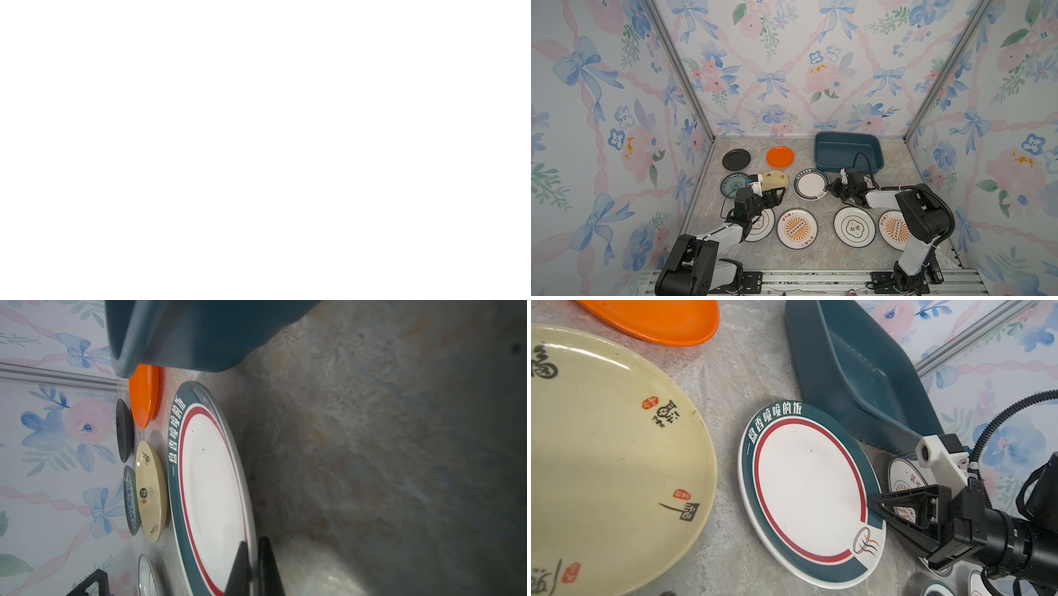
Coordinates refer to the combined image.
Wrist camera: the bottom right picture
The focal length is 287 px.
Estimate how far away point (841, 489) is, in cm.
33.0
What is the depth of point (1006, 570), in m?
0.272
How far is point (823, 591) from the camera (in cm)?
25.8
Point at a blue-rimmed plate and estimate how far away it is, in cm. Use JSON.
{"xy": [809, 494], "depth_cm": 29.5}
